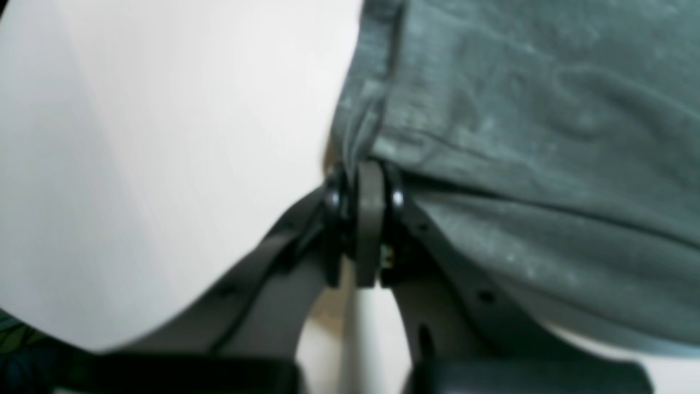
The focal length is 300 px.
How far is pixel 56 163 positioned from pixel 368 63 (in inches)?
6.25

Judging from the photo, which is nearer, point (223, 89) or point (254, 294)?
point (254, 294)

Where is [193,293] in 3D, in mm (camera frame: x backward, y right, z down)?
(-136, -74, 43)

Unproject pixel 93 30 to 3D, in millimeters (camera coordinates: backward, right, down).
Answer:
(-146, -131, -85)

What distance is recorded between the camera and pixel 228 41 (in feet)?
0.47

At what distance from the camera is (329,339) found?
0.13m

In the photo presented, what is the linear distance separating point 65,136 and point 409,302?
0.18 m

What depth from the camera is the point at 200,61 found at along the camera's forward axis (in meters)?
0.14

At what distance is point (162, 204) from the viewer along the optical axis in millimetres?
139

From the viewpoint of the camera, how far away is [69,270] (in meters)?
0.14

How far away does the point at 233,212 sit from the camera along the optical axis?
138mm

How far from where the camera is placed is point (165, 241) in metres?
0.14

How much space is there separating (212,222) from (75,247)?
69mm

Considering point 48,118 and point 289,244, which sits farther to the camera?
point 48,118

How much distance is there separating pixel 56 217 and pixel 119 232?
0.112 ft

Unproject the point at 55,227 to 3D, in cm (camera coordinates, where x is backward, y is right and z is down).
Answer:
(-14.2, -14.6, 1.3)

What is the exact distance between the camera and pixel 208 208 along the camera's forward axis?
0.14 meters

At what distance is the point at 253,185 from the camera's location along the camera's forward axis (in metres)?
0.14

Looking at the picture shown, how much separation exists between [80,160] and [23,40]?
0.238ft

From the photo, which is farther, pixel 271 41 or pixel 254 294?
pixel 271 41

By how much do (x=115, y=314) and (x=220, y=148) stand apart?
9.2cm
